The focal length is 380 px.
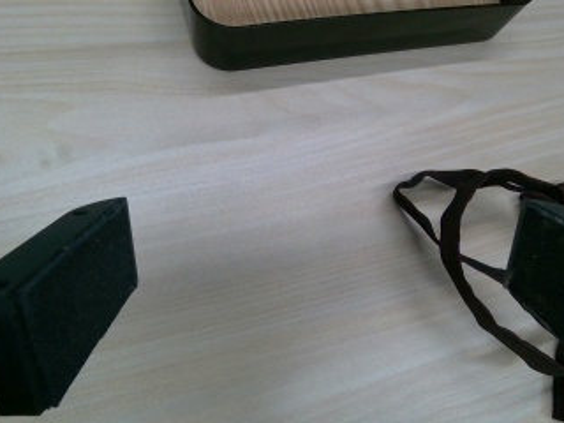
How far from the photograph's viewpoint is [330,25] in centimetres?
18.5

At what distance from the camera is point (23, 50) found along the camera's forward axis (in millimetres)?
182

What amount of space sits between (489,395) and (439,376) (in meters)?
0.026

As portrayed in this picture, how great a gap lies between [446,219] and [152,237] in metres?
0.129

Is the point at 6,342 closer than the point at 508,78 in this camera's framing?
Yes

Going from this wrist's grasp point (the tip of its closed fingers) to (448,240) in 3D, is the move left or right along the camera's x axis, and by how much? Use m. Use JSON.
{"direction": "right", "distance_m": 0.059}

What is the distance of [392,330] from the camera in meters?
0.173

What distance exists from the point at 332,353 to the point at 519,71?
0.689 ft

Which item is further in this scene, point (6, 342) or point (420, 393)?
point (420, 393)

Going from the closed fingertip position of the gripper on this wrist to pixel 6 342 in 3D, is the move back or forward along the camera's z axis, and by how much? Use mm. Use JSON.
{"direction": "back", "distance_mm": 53}

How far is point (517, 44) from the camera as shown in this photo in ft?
0.796

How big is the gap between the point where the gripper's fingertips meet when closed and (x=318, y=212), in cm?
7.3

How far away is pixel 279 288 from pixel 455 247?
0.258 ft

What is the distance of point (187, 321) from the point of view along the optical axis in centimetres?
15.9

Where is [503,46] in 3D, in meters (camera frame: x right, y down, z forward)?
(0.142, -0.106, 0.240)

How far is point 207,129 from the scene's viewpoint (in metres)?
0.187

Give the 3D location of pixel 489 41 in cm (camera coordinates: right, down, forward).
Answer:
(13.3, -10.9, 23.9)

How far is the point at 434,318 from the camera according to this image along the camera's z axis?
17.8 cm

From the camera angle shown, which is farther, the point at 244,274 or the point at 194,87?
the point at 194,87

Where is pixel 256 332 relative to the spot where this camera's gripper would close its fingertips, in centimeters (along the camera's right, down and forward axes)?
(-2.4, 4.9, 5.2)

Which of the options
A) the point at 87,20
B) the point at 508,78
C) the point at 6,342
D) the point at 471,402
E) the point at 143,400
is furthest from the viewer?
the point at 508,78

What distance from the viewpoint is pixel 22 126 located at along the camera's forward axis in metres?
0.172

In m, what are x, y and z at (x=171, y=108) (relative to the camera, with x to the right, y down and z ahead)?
(-0.053, -0.050, 0.187)

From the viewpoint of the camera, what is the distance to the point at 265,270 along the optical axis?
6.74 inches

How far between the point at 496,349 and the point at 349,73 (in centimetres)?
16.1

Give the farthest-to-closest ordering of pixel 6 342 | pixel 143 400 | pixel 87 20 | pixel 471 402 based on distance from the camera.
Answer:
pixel 87 20 → pixel 471 402 → pixel 143 400 → pixel 6 342

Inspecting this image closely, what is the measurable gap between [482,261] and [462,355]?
4.8 cm
